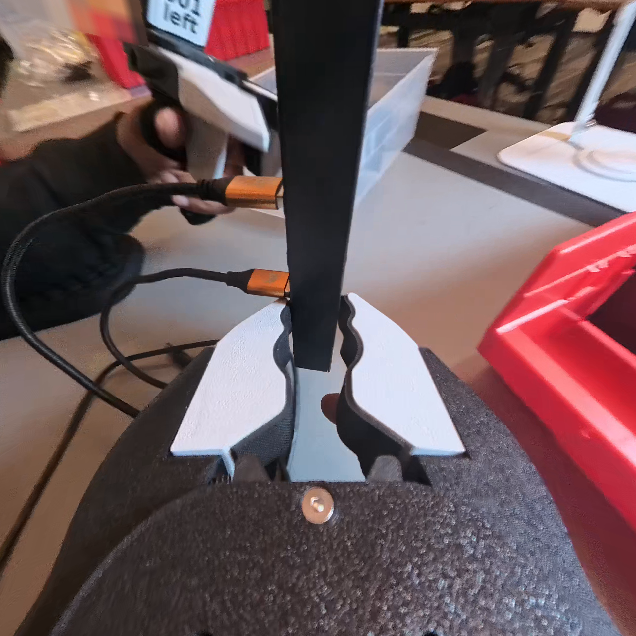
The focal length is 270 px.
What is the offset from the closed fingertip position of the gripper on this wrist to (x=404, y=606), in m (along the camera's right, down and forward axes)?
(0.013, 0.050, -0.105)

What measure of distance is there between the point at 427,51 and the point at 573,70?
3492mm

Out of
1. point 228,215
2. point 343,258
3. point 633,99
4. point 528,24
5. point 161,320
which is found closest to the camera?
point 343,258

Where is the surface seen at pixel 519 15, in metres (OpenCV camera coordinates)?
(0.868, -1.304, 1.151)

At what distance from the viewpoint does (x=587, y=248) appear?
0.128 meters

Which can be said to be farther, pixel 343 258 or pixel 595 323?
pixel 595 323

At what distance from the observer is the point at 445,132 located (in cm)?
43.2

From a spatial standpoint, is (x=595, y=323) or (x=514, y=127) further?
(x=514, y=127)

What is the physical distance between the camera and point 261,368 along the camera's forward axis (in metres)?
0.085

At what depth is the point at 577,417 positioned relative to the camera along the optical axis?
0.423ft

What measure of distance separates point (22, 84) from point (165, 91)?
1135 millimetres

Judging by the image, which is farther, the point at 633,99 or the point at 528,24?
the point at 633,99

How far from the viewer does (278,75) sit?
0.192 ft

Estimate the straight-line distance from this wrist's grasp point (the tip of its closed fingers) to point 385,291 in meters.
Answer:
0.129

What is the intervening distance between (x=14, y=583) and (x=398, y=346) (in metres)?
0.263

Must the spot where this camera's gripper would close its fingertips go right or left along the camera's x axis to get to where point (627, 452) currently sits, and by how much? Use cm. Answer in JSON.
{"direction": "right", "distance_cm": 13.6}

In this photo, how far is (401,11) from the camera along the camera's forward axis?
155.5 centimetres

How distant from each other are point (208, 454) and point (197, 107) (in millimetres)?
160

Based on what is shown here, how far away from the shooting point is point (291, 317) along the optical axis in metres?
0.121

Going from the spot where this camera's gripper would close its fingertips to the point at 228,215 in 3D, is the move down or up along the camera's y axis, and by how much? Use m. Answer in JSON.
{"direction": "up", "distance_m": 0.130}

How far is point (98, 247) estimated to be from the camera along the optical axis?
10.53 inches

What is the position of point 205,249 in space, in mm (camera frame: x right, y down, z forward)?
(-137, -83, 324)

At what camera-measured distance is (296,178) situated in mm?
74

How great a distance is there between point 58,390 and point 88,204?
0.564ft

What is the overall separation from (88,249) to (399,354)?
313 mm

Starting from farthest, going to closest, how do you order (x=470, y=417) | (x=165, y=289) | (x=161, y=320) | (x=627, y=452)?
(x=165, y=289), (x=161, y=320), (x=627, y=452), (x=470, y=417)

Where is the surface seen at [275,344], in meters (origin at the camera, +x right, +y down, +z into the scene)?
(-0.015, 0.009, 0.095)
